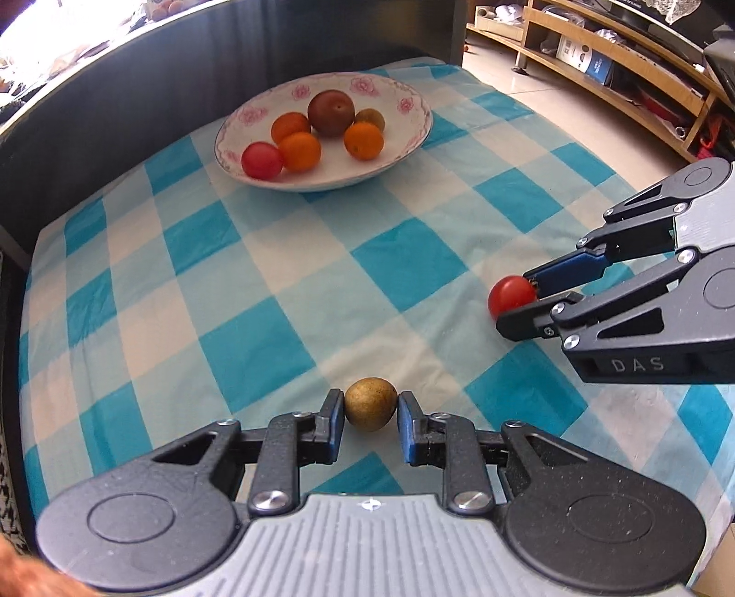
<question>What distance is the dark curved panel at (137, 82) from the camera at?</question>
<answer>203 millimeters.</answer>
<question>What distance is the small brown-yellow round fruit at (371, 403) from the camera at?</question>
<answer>139 millimeters.</answer>
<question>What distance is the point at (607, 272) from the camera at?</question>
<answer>203 millimeters.</answer>
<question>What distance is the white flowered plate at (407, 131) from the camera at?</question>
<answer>253 millimeters.</answer>
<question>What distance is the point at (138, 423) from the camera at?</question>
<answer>166 millimeters.</answer>
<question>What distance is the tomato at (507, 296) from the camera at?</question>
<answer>174 millimeters.</answer>
